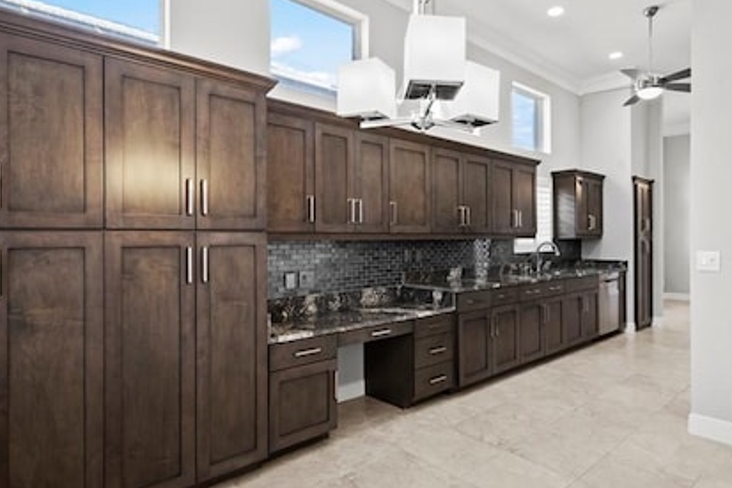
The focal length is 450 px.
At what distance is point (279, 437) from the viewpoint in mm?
2857

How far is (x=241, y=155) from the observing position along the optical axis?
268 cm

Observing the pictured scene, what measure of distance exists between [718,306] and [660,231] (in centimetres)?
471

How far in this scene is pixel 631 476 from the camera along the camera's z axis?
2.50m

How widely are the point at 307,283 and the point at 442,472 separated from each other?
1731 millimetres

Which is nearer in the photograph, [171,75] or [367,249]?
[171,75]

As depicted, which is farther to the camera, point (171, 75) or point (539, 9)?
point (539, 9)

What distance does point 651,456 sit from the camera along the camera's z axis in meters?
2.71

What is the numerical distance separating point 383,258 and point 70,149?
2650mm

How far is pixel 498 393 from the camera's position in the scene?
4.00 metres

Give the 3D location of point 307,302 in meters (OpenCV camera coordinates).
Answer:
(-0.44, 0.46, 3.61)

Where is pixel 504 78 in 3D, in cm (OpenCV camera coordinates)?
(174, -205, 553)

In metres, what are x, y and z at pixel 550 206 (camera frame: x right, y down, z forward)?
(2.64, -0.53, 6.25)

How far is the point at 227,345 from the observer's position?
8.60ft

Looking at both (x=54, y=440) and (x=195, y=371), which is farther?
(x=195, y=371)

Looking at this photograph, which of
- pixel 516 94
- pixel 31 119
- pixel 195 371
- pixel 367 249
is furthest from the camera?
pixel 516 94

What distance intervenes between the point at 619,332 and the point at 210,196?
19.8 ft

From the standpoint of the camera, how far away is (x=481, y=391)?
4.07 m

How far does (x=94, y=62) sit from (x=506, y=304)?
147 inches

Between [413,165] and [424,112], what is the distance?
1.62m

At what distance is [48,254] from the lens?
212 cm

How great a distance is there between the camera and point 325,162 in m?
3.45

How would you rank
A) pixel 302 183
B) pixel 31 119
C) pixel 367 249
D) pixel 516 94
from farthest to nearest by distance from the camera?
1. pixel 516 94
2. pixel 367 249
3. pixel 302 183
4. pixel 31 119
